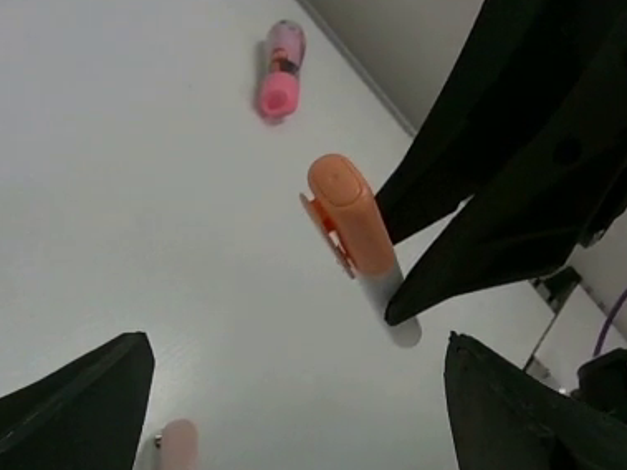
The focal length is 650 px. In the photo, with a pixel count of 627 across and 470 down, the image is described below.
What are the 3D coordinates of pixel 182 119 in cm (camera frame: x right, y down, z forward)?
(-13.3, -11.6, 66.7)

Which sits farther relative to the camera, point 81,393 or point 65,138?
point 65,138

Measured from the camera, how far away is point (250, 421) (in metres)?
0.528

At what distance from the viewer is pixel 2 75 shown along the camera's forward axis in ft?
1.883

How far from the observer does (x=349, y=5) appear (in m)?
0.936

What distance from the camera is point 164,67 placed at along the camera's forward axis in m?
0.692

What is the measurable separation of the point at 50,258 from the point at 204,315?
13.3cm

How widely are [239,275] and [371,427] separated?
0.614 ft

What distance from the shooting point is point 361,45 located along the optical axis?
946 millimetres

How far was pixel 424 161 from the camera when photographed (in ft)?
0.768

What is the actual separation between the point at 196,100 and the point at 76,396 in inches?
24.24

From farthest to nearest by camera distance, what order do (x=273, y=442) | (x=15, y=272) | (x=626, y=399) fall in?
(x=626, y=399) > (x=273, y=442) > (x=15, y=272)

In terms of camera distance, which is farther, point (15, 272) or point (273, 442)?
point (273, 442)

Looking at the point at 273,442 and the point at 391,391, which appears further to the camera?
the point at 391,391

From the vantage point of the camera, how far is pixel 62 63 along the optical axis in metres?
0.618

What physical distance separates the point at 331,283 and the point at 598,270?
0.464 meters

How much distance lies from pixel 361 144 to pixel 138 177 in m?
0.318

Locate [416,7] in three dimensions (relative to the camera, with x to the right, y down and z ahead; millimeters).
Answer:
(138, -305, 883)

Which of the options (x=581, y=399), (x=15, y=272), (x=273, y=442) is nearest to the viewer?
(x=15, y=272)

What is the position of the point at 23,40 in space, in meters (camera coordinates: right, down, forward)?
(-0.268, -0.179, 0.608)

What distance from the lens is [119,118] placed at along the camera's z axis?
622 mm

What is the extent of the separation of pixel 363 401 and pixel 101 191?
30.4 centimetres

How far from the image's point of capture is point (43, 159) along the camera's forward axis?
21.68 inches
